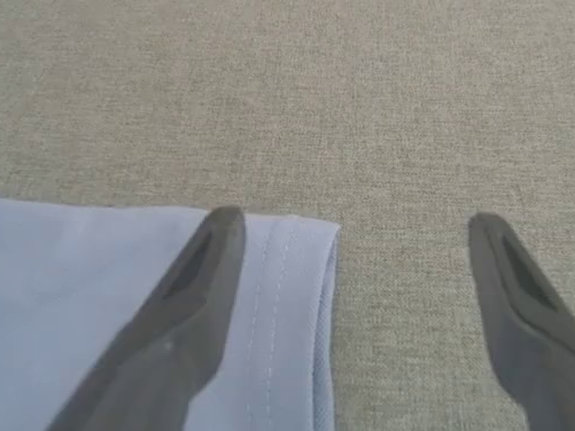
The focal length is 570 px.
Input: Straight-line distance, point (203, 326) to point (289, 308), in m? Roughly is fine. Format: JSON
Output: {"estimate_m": 0.09}
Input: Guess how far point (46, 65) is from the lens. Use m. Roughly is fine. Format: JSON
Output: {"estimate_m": 0.26}
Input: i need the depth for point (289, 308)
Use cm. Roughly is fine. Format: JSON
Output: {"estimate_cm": 17}
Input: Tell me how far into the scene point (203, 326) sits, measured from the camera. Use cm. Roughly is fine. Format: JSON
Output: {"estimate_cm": 9}
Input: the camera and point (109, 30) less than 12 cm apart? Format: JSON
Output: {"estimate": false}
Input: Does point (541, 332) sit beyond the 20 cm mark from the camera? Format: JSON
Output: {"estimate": false}
